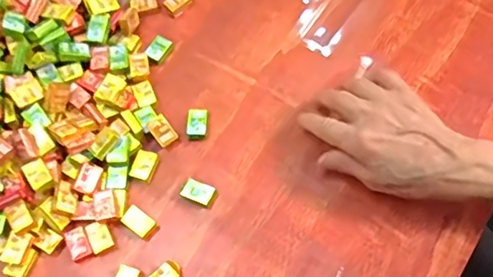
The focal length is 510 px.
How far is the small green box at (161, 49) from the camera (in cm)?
47.3
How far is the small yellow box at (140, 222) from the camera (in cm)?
41.2
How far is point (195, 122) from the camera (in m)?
0.441
